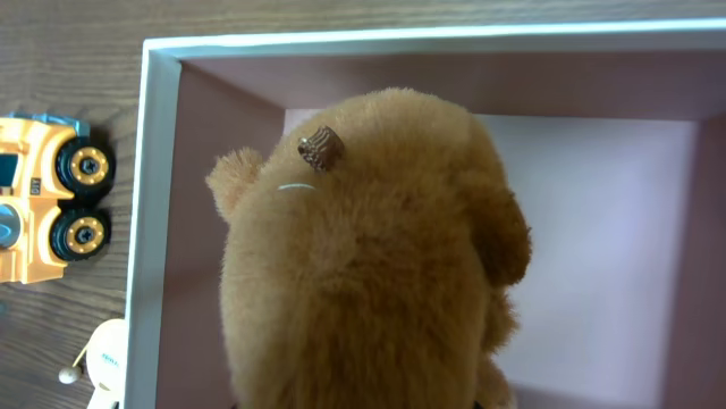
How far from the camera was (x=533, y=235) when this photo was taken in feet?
0.548

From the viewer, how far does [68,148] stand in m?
0.214

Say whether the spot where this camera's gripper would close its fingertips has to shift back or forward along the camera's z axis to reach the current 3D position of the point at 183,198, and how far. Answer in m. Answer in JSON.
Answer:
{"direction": "forward", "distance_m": 0.038}

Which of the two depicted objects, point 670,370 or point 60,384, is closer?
point 670,370

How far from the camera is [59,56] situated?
0.827 ft

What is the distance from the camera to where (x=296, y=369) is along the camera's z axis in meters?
0.059

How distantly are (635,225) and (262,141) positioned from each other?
17.0cm

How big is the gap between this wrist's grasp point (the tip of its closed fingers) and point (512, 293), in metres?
0.104

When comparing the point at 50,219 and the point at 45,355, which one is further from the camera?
the point at 45,355

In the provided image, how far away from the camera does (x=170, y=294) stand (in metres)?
0.132

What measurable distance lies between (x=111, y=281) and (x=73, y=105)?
0.403 feet

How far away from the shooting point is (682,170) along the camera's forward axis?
151 millimetres

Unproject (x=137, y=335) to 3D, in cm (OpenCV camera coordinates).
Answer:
(-7.4, 4.4, 12.2)

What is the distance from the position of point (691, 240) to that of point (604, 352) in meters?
0.059

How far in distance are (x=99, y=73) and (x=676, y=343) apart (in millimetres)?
350

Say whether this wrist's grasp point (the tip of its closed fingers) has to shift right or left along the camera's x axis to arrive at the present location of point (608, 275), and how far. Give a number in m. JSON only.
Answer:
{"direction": "right", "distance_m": 0.108}

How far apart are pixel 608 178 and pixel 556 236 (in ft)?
0.107

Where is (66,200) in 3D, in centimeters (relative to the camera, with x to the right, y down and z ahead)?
(-17.7, -0.2, 22.0)

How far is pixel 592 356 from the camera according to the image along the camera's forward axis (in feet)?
0.528

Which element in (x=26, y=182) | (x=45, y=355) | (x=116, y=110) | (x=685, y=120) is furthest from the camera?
(x=45, y=355)

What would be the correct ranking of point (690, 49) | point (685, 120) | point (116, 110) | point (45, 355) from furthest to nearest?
point (45, 355) → point (116, 110) → point (685, 120) → point (690, 49)

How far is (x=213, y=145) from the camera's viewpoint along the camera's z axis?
14.4 cm

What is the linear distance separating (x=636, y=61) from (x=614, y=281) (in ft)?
0.320

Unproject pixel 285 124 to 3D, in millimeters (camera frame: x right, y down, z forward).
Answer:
(-39, -41, 191)

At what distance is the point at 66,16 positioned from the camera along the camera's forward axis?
0.818 ft

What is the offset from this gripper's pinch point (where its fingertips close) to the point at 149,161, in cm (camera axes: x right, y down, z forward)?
(-6.8, -4.8, 2.5)
